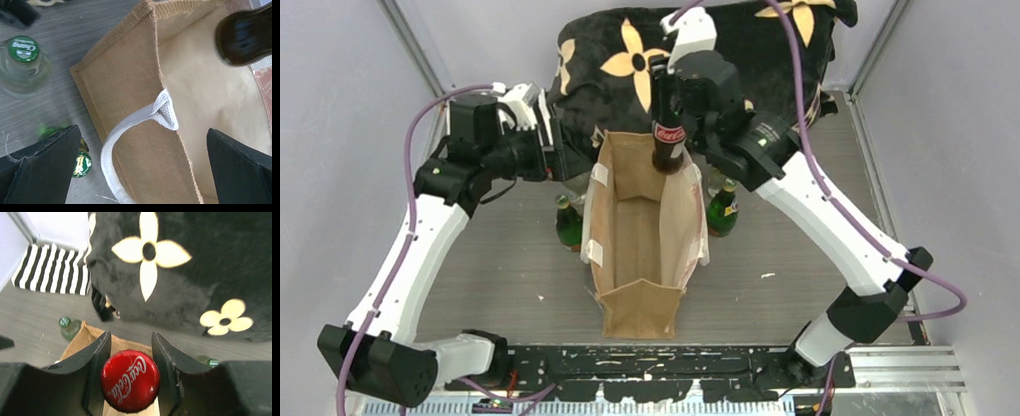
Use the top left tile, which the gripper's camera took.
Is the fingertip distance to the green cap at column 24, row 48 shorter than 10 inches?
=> yes
